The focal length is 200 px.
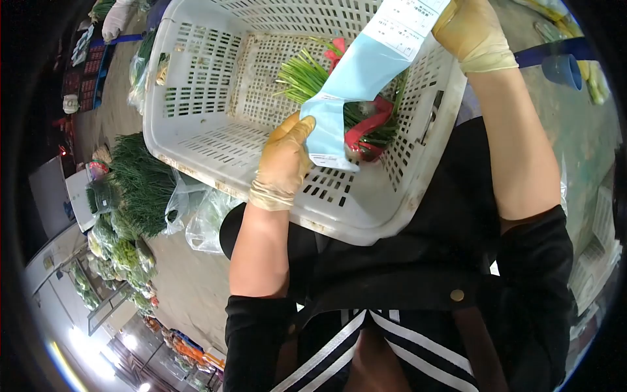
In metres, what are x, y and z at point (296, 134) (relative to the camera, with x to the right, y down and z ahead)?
(-0.030, -0.070, 0.232)

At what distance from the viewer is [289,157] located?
0.748 ft

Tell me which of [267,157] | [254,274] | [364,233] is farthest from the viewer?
[364,233]

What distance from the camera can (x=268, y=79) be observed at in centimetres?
60.2

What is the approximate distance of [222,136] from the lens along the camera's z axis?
1.855 feet

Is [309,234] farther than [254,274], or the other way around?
[309,234]

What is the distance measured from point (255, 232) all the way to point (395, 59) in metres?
0.27

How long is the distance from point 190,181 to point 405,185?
57.0cm

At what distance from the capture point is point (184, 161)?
0.39m

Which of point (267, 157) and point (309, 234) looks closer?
point (267, 157)

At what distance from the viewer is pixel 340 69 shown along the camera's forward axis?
172 millimetres

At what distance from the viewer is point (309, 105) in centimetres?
24.8

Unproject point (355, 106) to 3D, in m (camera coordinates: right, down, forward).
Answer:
(0.100, -0.263, 0.567)

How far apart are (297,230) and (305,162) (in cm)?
13.3

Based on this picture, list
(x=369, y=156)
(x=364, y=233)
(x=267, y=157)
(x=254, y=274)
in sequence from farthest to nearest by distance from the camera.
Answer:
(x=369, y=156) → (x=364, y=233) → (x=254, y=274) → (x=267, y=157)

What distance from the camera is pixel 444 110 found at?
0.744ft

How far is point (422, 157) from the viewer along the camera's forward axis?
271mm

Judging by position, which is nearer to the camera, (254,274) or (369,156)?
(254,274)

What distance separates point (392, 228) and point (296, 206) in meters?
0.17

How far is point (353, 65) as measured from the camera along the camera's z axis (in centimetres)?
16.9

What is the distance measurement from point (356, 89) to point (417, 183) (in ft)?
0.53

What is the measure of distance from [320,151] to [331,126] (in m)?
0.04

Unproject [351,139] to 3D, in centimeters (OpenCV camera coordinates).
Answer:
(8.8, -16.0, 57.7)
